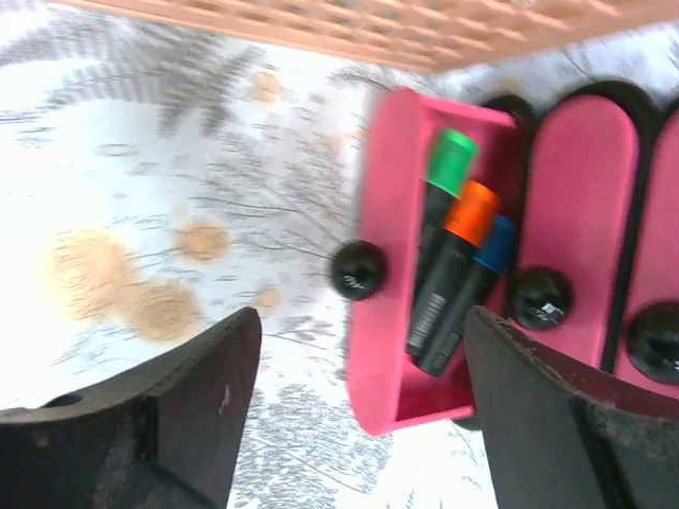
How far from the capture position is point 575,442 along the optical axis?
0.219ft

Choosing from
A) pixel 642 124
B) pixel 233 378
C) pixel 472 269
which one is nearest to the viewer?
pixel 233 378

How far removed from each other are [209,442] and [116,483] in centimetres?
3.7

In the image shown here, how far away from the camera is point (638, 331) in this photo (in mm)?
155

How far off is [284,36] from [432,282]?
0.485 feet

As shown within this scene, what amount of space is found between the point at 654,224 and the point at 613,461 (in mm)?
151

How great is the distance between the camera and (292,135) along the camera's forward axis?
0.236 m

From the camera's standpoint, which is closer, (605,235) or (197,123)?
(605,235)

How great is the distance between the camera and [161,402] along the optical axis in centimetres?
7.8

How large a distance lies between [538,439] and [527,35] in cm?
16.5

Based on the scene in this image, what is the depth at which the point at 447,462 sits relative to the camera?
33.5 cm

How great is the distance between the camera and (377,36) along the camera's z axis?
20.1cm

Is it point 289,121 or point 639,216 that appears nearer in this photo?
point 639,216

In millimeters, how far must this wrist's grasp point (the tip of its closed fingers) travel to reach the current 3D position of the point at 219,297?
110

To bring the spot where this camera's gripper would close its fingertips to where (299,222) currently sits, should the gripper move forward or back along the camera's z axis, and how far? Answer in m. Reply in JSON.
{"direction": "forward", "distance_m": 0.098}

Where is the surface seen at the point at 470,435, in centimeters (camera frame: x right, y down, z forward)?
(10.0, 13.8, 34.1)

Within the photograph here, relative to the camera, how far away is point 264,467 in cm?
26.6

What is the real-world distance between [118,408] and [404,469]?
0.288m

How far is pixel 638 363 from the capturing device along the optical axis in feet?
0.512

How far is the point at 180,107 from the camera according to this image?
0.211 metres

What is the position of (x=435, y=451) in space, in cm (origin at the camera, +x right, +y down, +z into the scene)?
(7.0, 14.3, 32.7)

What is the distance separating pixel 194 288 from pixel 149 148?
0.225ft

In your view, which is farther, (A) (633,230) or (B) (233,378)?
(A) (633,230)

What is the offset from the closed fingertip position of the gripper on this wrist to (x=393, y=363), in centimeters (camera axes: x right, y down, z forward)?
(1.9, 3.3, 7.5)

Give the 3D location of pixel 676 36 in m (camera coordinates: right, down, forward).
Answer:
(0.282, -0.182, 0.367)

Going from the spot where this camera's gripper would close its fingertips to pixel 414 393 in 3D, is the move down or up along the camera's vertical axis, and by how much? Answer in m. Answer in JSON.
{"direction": "down", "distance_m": 0.064}

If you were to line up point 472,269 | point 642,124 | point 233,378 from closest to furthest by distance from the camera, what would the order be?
point 233,378 → point 642,124 → point 472,269
